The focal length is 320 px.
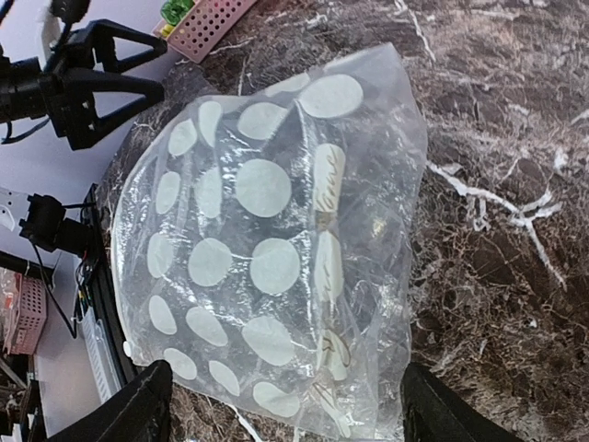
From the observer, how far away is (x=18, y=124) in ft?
1.645

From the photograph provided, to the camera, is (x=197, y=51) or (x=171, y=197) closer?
(x=171, y=197)

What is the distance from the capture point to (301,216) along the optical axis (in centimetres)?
14.3

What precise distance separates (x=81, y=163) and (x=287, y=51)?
58.2 centimetres

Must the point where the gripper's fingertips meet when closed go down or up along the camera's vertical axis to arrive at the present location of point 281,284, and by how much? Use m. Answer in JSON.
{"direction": "up", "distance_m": 0.021}

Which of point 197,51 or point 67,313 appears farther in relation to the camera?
point 67,313

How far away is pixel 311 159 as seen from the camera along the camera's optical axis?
13.7 centimetres

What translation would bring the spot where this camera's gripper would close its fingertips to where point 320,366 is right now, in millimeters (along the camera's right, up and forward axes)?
(15, -15, 40)

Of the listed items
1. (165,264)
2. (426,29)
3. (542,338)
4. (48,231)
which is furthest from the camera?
(48,231)

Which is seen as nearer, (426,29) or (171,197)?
(171,197)

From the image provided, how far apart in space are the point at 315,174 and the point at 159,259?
119mm

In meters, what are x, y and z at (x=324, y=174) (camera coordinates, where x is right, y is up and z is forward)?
(0.016, 0.020, 0.133)

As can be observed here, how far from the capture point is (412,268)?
18.1 centimetres

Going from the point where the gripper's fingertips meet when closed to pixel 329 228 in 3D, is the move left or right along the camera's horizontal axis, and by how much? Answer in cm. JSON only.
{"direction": "right", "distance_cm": 1.8}

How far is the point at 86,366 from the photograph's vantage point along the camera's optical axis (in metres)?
0.404

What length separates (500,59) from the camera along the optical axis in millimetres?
182

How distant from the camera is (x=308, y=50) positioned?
32.5 centimetres

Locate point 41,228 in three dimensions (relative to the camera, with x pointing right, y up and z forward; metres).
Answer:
(-0.418, -0.012, 0.427)

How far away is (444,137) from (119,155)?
2.094 ft

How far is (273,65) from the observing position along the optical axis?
35.6 centimetres

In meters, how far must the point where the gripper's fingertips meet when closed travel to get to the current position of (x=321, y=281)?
0.047

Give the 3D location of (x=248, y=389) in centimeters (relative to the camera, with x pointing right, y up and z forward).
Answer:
(-2.3, -10.0, 16.9)

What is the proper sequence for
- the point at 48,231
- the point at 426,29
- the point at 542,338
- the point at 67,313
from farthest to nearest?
the point at 67,313
the point at 48,231
the point at 426,29
the point at 542,338

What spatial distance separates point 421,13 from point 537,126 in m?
0.171

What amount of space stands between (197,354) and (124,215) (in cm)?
13.4

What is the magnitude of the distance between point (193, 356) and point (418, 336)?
14.2cm

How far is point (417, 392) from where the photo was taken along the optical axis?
0.083m
